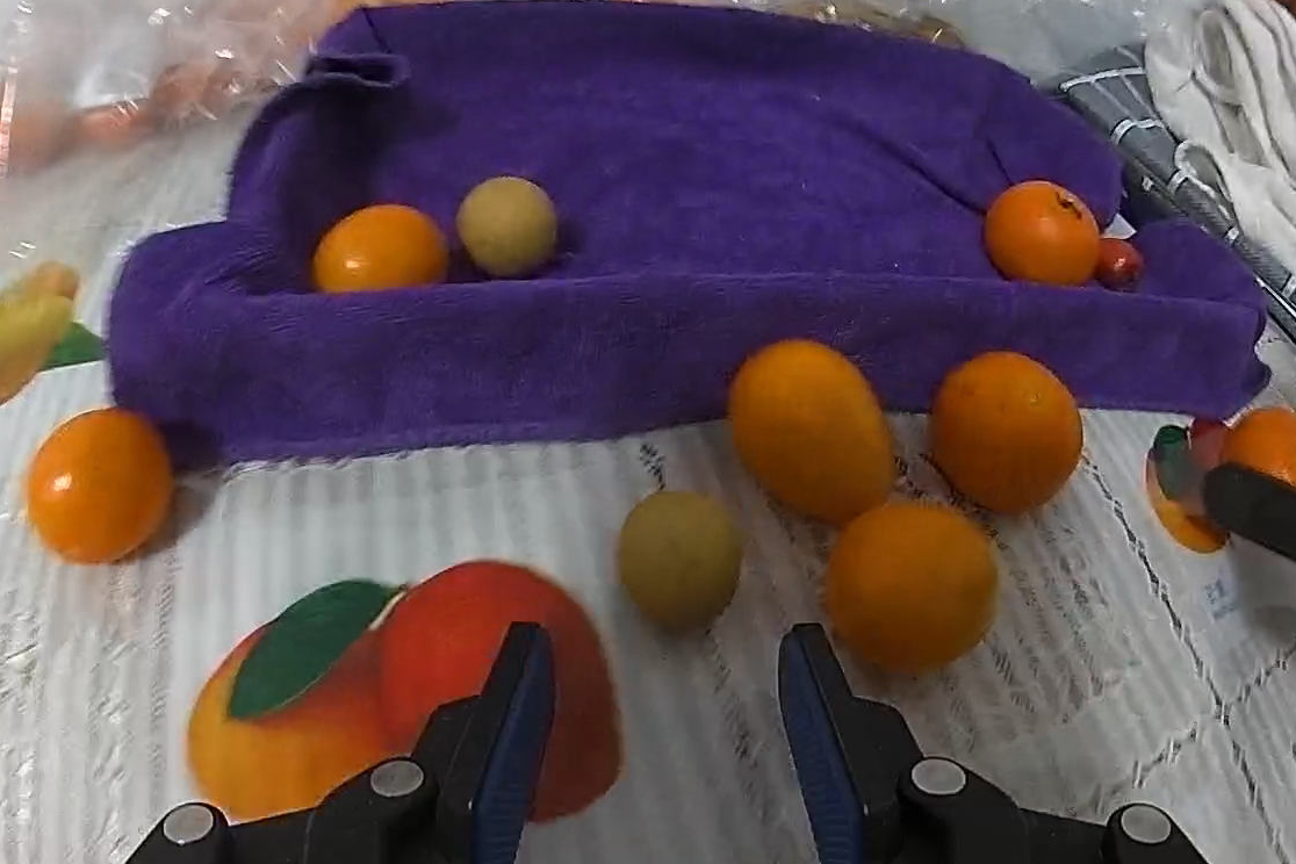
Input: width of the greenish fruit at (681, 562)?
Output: 22 mm
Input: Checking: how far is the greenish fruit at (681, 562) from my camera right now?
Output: 125 mm
